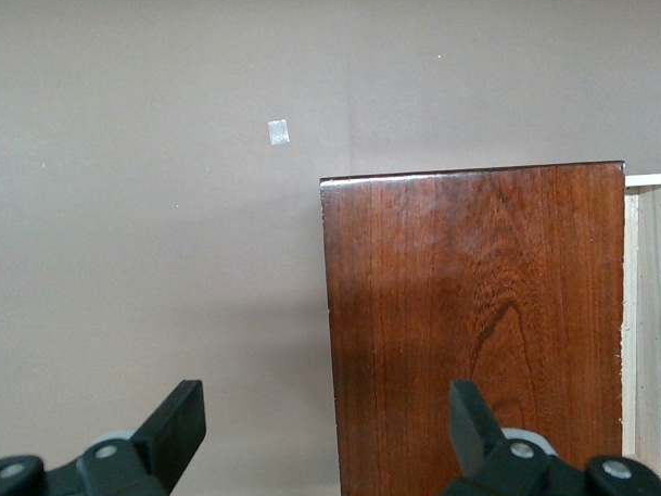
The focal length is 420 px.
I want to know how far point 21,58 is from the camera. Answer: About 542 mm.
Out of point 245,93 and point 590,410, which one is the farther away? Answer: Point 245,93.
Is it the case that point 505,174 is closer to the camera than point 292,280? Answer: Yes.
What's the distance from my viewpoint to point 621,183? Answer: About 344 mm.
